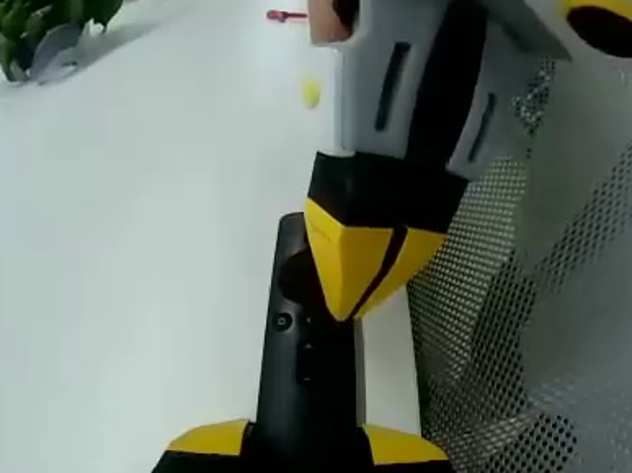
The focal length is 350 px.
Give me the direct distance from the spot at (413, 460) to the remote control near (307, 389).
5.8 centimeters

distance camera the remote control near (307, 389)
12.2 centimeters

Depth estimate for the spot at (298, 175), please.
22.9 centimeters

